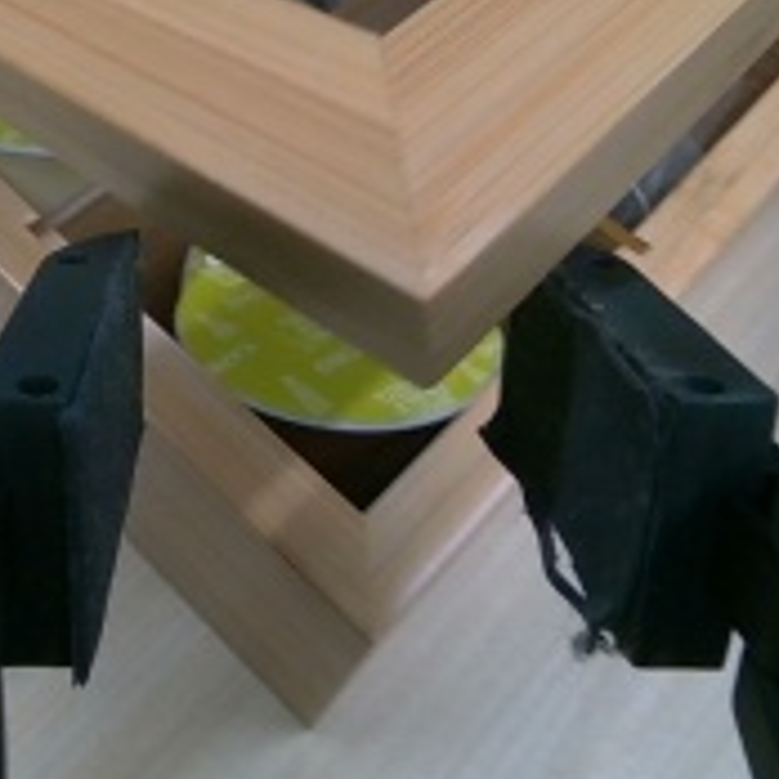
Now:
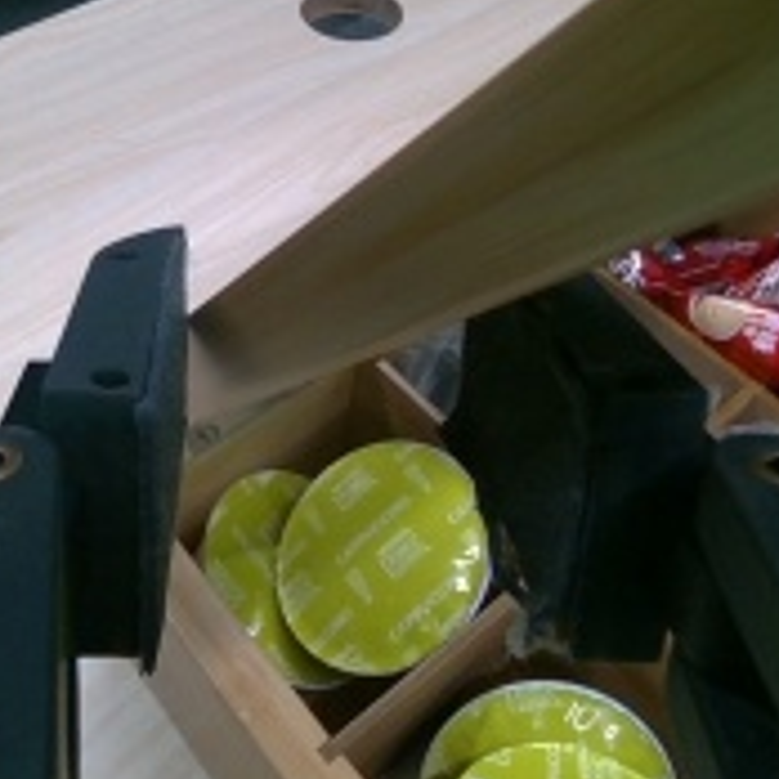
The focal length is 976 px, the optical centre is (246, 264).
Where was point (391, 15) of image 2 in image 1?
out of view
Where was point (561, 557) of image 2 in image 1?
on the gripper
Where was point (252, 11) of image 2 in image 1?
out of view
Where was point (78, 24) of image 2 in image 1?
out of view
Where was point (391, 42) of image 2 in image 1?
out of view
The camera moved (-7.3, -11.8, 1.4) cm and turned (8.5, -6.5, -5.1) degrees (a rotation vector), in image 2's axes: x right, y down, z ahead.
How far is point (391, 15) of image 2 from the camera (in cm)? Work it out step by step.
Same point in image 1: out of view, so can't triangulate
Estimated depth: about 48.6 cm
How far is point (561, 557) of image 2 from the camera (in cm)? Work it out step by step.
Same point in image 1: it moves with the camera, so can't triangulate
Estimated depth: about 7.8 cm
